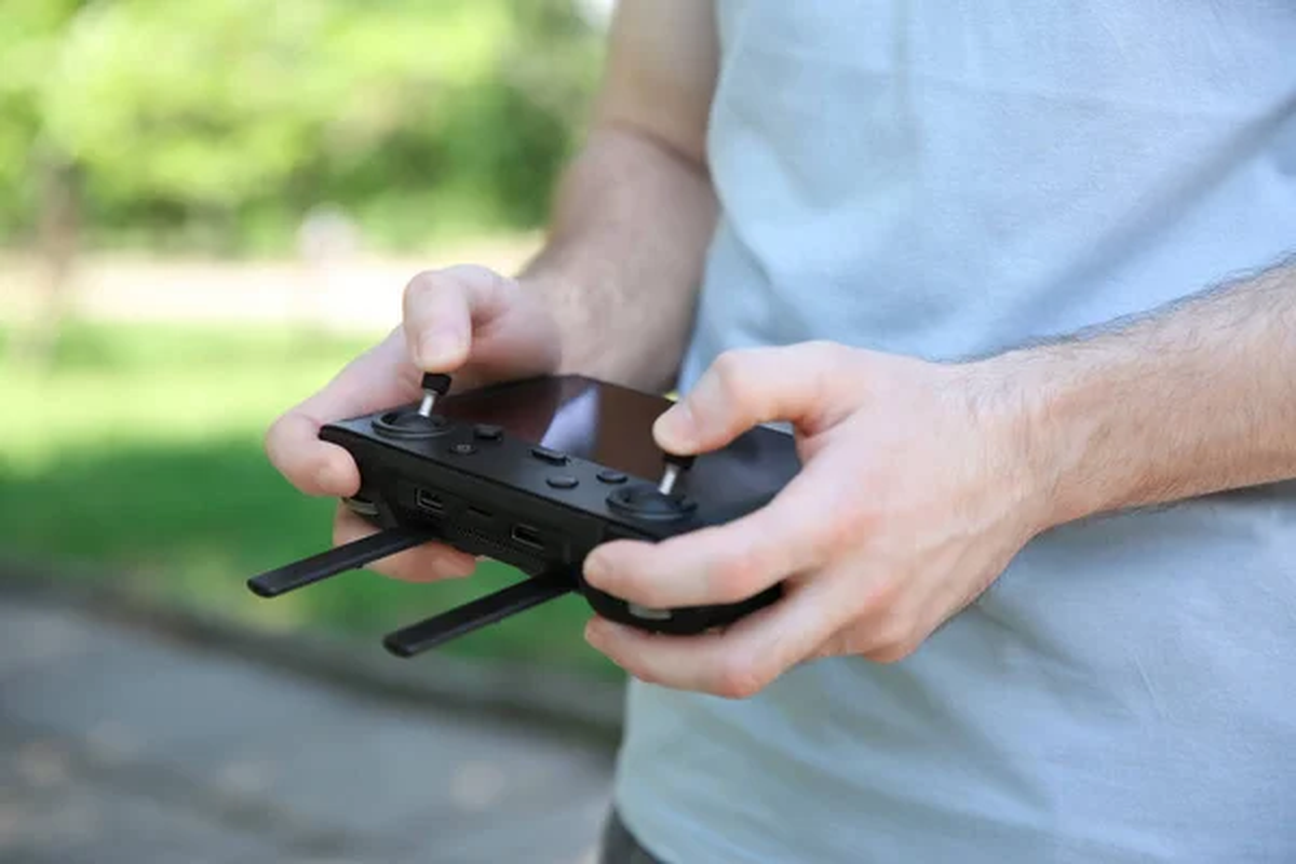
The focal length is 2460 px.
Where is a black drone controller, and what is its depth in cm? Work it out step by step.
Location: (538, 495)
Opposite edges: (249, 582), (798, 469)
Apparent span = sqrt((798 - 249)^2 + (582 - 469)^2) = 561 px
Actual span: about 18.0 cm
Depth = focal length * actual span / apparent span = 2460 * 18.0 / 561 = 78.9 cm
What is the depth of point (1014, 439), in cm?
75.7
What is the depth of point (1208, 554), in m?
0.818
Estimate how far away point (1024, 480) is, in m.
0.760
